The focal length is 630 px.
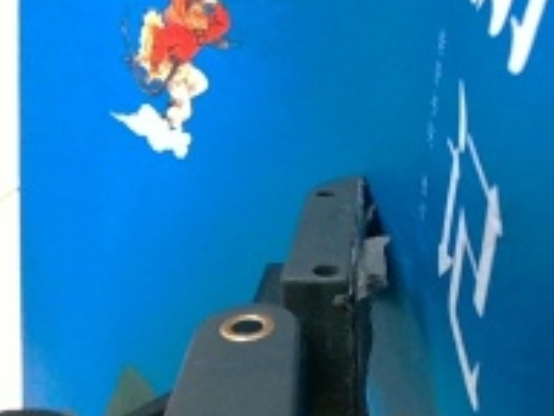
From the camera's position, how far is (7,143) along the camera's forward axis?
1.143 feet

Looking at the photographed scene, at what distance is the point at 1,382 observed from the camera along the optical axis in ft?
0.749

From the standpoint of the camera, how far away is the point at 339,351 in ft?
0.266

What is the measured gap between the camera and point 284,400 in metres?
0.062

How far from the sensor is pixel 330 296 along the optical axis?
3.18 inches

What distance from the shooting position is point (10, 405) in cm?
22.1

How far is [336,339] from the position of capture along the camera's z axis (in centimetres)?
8.1

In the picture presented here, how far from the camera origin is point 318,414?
0.083m

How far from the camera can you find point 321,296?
8.1 cm
